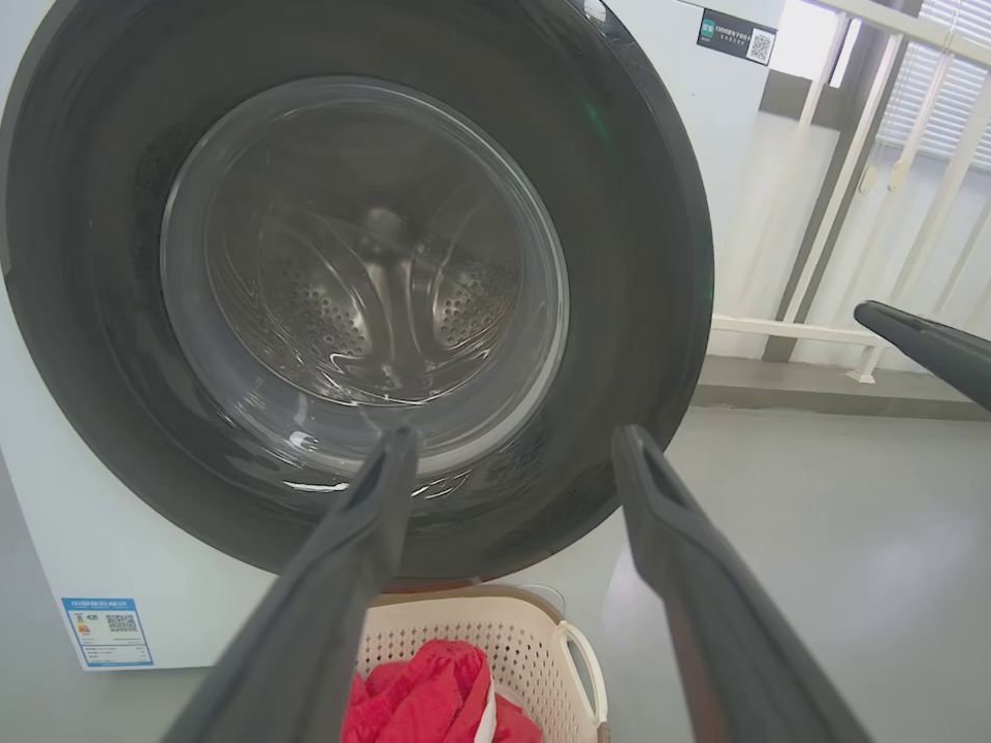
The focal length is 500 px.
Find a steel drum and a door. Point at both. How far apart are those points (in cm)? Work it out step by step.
Steel drum: at (339, 311), depth ≈ 44.0 cm
Door: at (628, 259), depth ≈ 35.9 cm
Gap in the image plane ≈ 23.7 cm
Depth gap = 44.0 - 35.9 = 8.1 cm
Straight-line distance = √(gap in the image plane² + depth gap²) = √(23.7² + 8.1²) = 25.0 cm
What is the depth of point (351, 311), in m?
0.441
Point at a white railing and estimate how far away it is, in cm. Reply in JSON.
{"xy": [958, 144], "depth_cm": 139.0}
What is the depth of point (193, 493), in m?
0.402
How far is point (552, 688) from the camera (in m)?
0.512
